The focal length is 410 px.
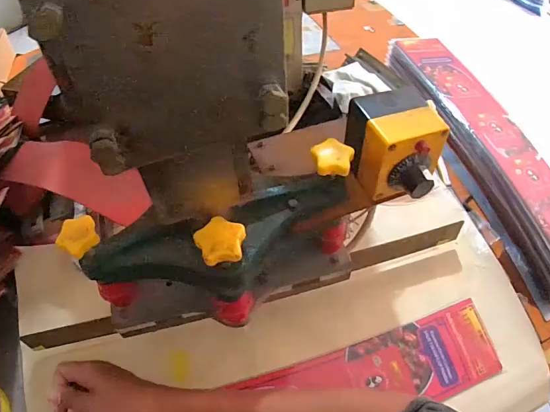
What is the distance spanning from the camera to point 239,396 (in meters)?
0.379

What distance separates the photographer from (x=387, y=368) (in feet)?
1.458

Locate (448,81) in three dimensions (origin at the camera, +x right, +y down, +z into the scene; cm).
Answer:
(32.1, -23.6, 68.5)

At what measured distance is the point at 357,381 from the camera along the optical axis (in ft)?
1.442

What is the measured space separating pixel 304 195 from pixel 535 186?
0.417 metres

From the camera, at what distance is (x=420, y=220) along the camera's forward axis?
22.21 inches

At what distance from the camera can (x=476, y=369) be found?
17.04 inches

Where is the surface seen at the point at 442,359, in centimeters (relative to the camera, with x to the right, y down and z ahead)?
(20.9, 18.2, 44.4)

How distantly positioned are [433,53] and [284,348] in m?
0.629

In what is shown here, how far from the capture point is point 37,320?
483 mm

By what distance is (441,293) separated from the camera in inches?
19.62

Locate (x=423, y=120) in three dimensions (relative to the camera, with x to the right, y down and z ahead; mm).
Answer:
(130, -77, 337)

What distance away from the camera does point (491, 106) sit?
2.120ft

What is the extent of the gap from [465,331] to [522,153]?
0.319 metres

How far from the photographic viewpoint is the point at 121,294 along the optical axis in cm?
37.2
